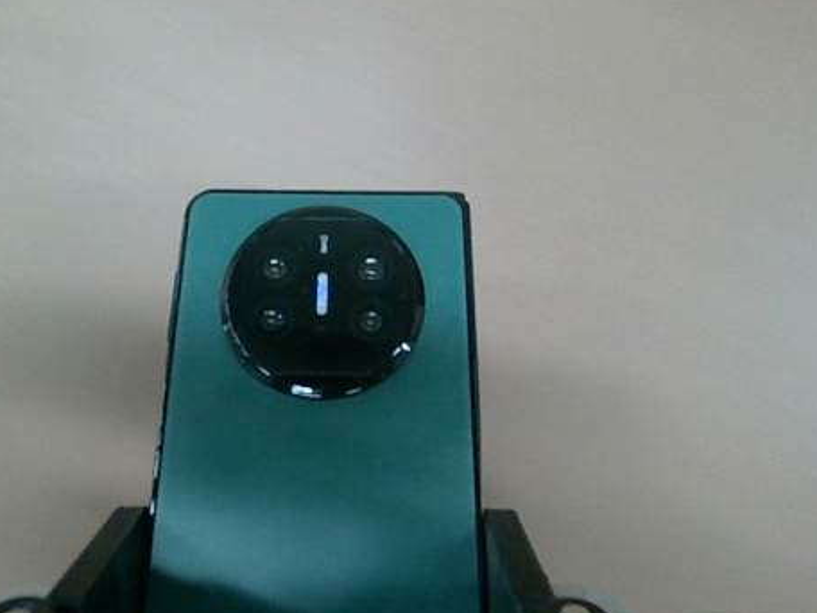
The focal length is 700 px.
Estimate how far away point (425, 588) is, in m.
0.138
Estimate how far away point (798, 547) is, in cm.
24.9
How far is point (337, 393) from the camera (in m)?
0.144
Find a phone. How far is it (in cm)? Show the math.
Position in the image: (319, 551)
Edge pixels: (160, 442), (477, 442)
Size in the image = 477 - 160 = 317 px
Actual size ≈ 6.7 cm
Depth = focal length * actual size / size in the image = 700 * 6.7 / 317 = 14.8 cm
